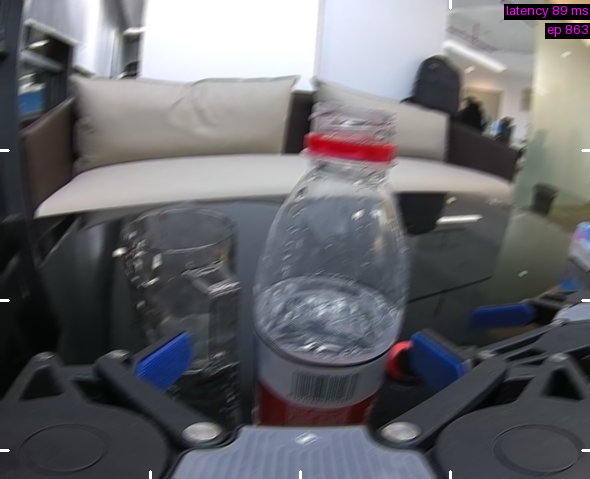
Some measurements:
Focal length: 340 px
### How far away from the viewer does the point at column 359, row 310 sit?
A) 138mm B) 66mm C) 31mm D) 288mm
A)

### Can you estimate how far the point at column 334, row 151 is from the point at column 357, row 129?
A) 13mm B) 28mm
A)

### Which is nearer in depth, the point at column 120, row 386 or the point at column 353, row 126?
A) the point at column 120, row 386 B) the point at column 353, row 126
A)

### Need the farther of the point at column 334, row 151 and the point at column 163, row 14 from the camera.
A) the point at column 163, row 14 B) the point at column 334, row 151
A)

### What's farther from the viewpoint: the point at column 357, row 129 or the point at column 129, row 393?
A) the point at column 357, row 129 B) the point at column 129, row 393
A)

